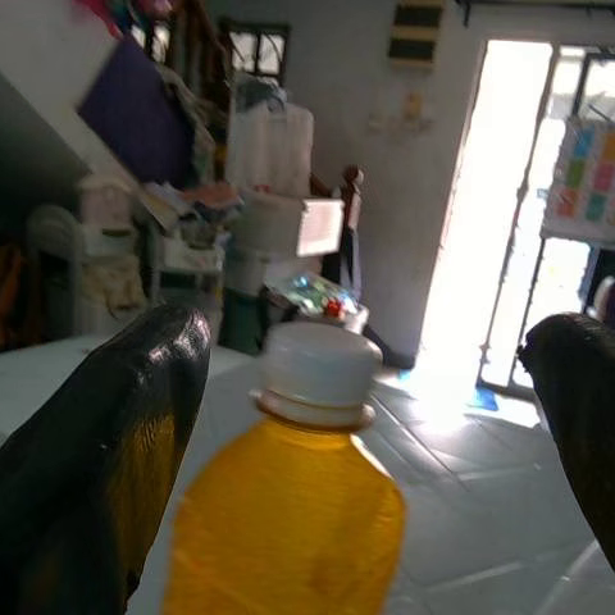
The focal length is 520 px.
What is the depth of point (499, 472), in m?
0.525
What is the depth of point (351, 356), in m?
0.123
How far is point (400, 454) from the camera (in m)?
0.524
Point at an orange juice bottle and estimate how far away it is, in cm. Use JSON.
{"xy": [288, 524], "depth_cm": 12.2}
